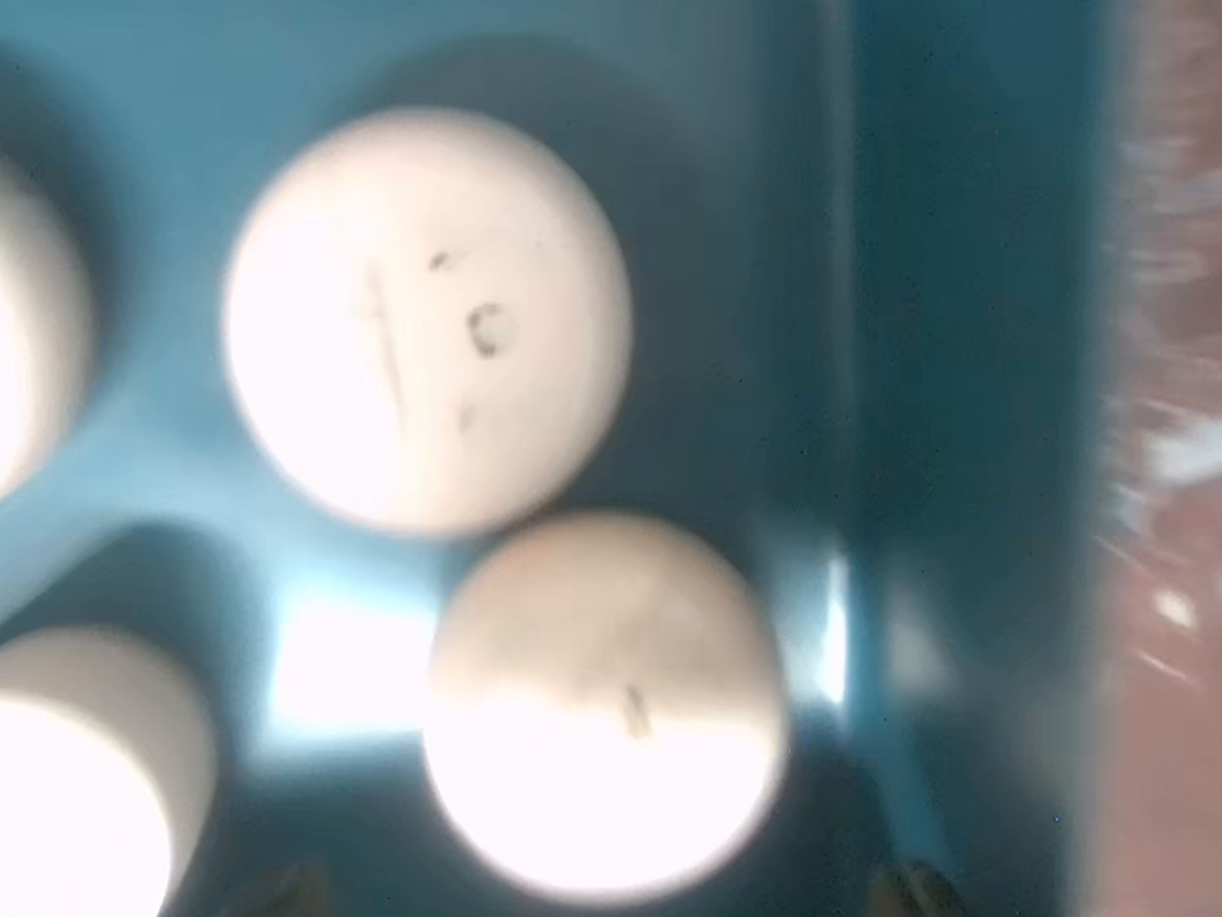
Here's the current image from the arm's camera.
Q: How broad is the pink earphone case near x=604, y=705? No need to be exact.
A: About 5 centimeters.
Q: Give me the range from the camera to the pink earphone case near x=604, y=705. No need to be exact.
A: About 12 centimeters.
